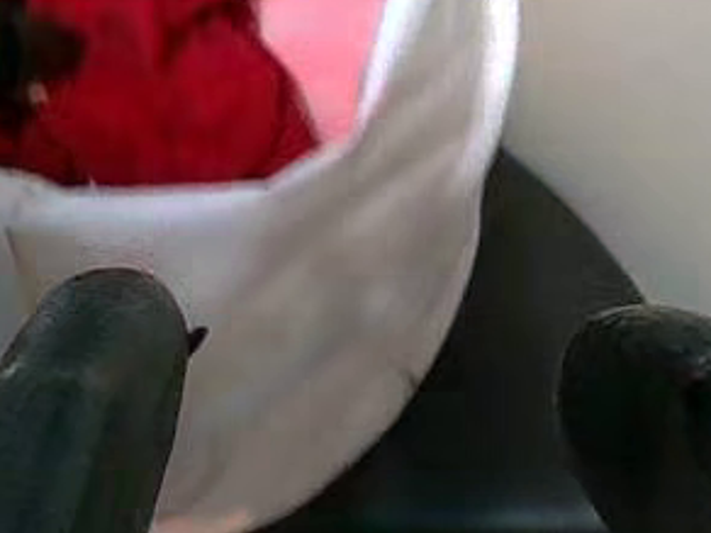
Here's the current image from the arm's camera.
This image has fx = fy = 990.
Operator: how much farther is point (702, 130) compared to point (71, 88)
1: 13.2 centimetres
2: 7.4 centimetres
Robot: 1: 13.2 centimetres
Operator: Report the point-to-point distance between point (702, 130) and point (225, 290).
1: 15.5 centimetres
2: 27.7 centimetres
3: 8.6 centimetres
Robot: 2: 27.7 centimetres
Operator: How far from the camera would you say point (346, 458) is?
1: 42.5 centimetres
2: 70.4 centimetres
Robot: 1: 42.5 centimetres
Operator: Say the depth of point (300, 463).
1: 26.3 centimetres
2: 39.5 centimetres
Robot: 2: 39.5 centimetres
